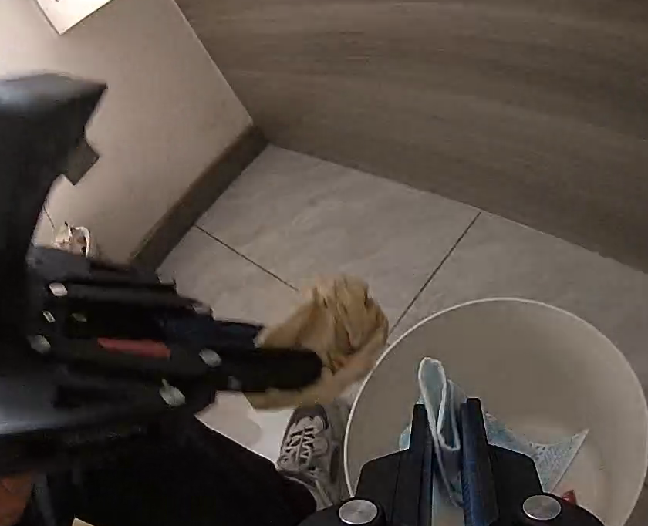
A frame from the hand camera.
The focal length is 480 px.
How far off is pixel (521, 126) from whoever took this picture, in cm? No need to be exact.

About 56cm.

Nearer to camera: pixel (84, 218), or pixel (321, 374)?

Pixel (321, 374).

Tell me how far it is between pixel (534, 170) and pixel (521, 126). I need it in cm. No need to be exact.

About 8cm.

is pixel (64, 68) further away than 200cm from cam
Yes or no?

No.

